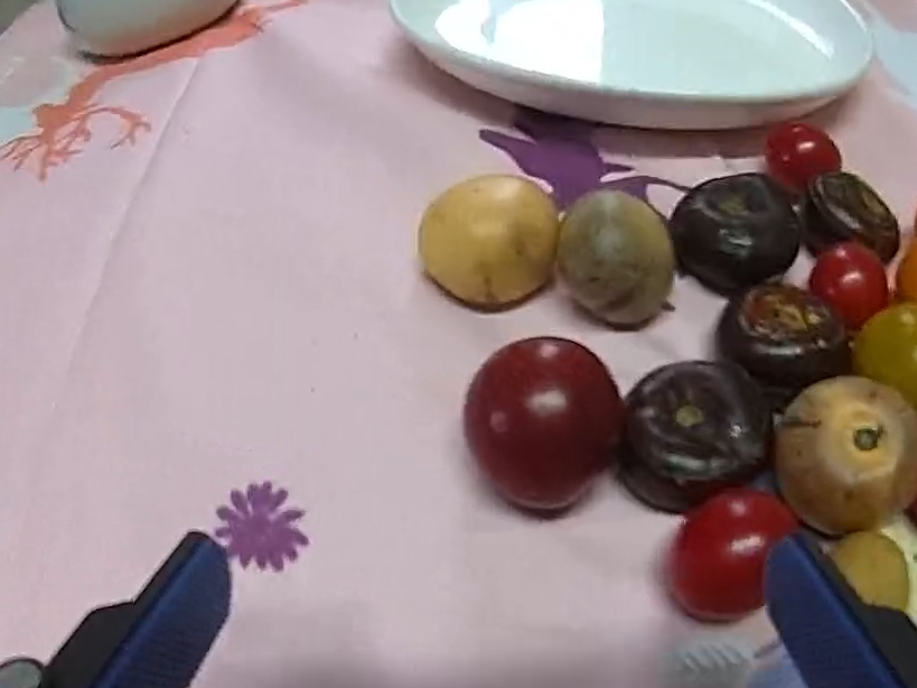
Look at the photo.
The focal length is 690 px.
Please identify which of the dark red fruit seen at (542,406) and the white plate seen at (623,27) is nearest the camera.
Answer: The dark red fruit.
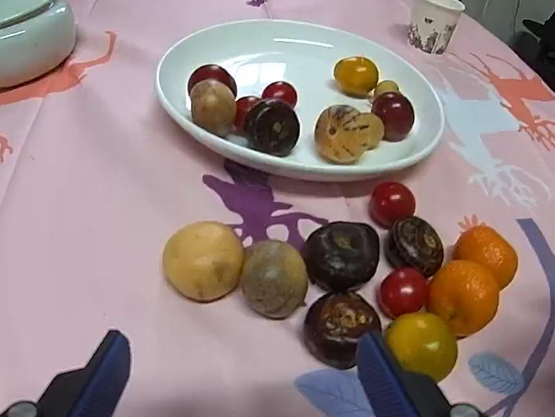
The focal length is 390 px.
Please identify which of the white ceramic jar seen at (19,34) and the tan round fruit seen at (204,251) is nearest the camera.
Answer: The tan round fruit.
